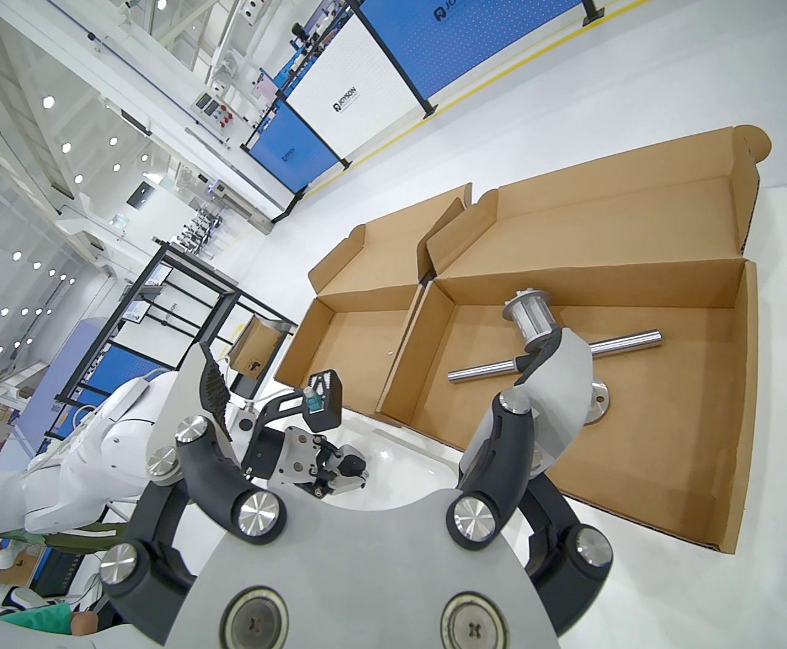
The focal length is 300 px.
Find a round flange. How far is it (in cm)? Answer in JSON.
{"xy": [599, 402], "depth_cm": 28.6}
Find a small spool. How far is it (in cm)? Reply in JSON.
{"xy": [529, 311], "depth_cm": 34.3}
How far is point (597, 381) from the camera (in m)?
0.298
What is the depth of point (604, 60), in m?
1.610
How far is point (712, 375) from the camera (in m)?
0.244
